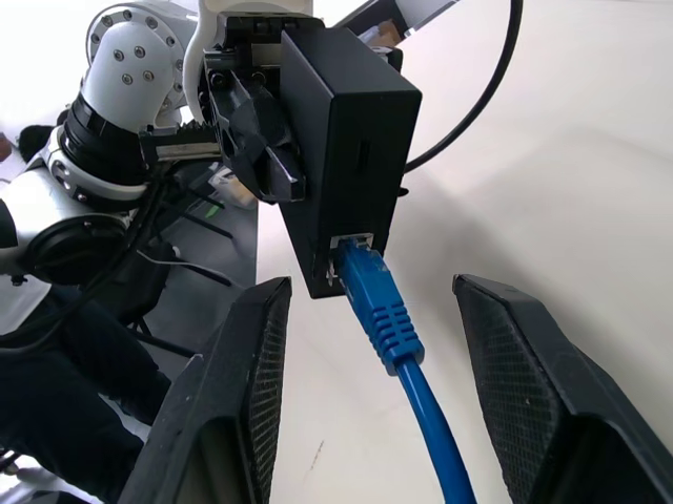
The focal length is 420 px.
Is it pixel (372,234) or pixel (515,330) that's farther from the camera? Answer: That's pixel (372,234).
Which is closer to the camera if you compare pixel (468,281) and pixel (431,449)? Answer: Pixel (431,449) is in front.
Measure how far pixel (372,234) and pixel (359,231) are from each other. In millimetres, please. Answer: Close to 4 millimeters.
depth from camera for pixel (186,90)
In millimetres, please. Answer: The depth is 180 millimeters.
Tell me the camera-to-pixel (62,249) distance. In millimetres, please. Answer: Looks like 256 millimeters.
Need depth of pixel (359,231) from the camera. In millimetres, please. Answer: Close to 114 millimeters.
